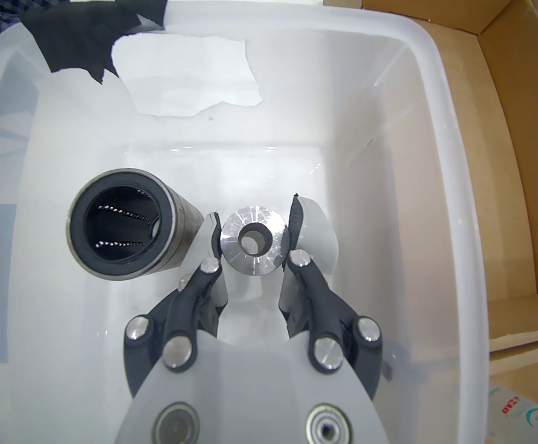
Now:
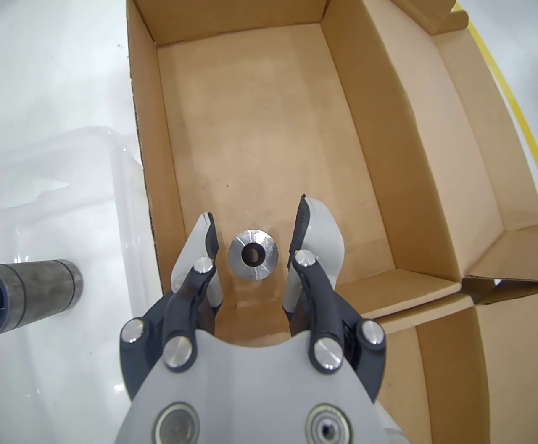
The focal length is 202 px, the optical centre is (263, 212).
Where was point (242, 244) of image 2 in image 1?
moved
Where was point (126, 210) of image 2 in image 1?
[448, 131]
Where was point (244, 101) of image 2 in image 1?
hidden
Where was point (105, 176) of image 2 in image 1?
[294, 109]
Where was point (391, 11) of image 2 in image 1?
out of view
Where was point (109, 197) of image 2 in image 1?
[260, 143]
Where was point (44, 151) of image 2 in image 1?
[318, 29]
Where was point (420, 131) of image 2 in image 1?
out of view
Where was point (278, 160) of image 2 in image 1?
hidden
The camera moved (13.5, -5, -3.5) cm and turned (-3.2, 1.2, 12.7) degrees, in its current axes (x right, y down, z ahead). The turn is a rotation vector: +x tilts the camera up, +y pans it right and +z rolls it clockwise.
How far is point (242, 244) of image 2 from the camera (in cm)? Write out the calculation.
Match in image 1: it moved, so can't triangulate
Depth ≈ 14.9 cm
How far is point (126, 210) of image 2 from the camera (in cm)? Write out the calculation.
Match in image 1: (448, 131)
Lens distortion: too large to triangulate
Depth ≈ 10.6 cm
